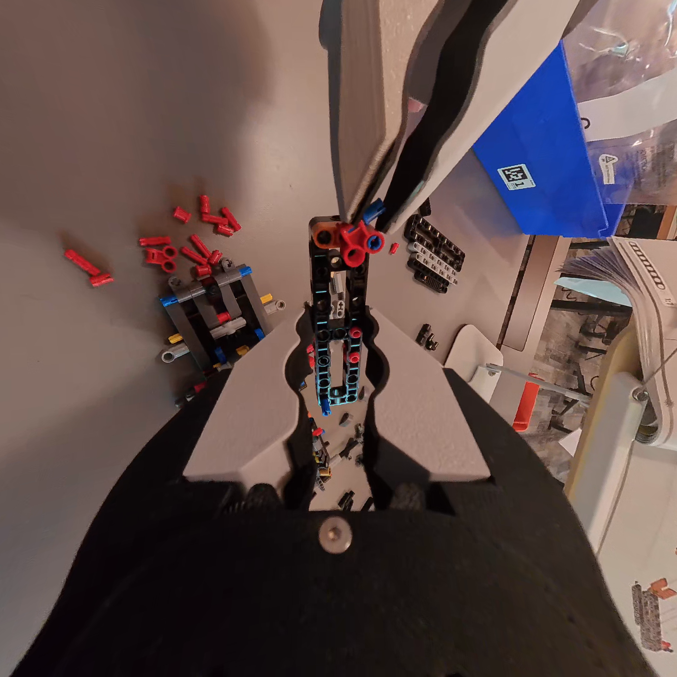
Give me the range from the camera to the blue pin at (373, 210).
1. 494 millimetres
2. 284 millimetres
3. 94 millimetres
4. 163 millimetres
3
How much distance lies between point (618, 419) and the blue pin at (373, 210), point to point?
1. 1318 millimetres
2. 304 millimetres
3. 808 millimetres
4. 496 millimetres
2
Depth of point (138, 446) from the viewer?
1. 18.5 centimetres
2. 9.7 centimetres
1
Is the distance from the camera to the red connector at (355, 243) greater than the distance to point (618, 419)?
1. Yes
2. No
2
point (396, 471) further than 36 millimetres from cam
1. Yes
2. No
1
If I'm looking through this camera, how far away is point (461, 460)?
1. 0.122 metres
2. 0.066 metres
2
